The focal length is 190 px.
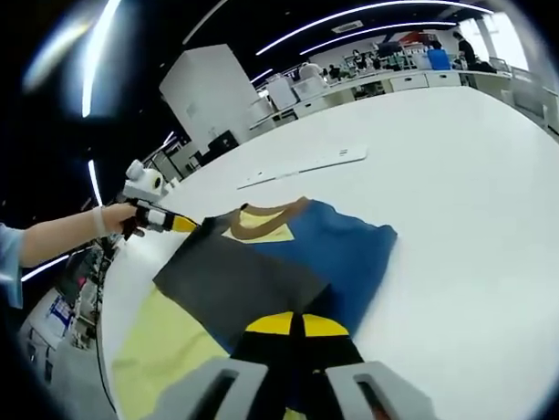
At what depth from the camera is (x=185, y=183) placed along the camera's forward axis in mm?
1282

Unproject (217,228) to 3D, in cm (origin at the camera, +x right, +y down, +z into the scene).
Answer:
(-10.7, 3.1, 31.7)

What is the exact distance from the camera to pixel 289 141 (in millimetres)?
591

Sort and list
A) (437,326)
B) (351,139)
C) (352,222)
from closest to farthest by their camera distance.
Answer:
1. (437,326)
2. (352,222)
3. (351,139)

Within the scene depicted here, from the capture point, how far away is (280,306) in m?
0.133

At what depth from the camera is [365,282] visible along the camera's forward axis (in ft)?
0.390

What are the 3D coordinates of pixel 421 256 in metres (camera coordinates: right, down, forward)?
(0.106, 0.033, 0.113)

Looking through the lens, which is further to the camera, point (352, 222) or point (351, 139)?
point (351, 139)

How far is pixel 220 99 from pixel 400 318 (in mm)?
3187

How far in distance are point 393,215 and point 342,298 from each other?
94mm

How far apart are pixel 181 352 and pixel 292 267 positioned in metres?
0.158

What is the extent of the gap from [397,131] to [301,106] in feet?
6.664

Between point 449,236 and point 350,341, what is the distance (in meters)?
0.116

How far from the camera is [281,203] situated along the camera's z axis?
288 millimetres

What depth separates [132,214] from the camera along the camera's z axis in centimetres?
28.3

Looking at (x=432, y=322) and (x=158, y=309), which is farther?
(x=158, y=309)

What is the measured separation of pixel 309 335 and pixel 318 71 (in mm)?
4592

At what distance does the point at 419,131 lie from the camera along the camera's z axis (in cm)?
25.5

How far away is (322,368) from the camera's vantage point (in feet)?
0.167

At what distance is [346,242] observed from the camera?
0.516 ft

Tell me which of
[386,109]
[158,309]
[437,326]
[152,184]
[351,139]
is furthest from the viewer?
[386,109]

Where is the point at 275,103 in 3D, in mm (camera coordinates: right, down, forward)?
(-69, -1369, 2207)

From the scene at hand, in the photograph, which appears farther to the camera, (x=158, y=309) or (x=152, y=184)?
(x=152, y=184)
